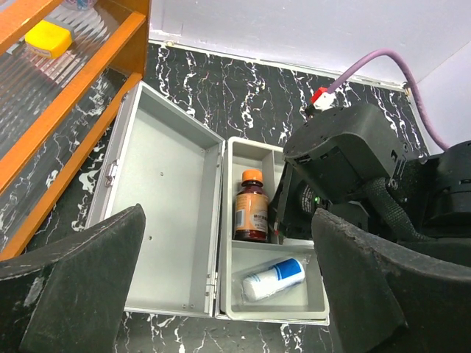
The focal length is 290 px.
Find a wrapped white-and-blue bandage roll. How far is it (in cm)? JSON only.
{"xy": [274, 278], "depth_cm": 36.1}
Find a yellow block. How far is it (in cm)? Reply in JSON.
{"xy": [48, 38], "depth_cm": 36.1}
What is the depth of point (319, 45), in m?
0.744
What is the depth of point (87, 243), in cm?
9.5
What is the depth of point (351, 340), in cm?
10.1
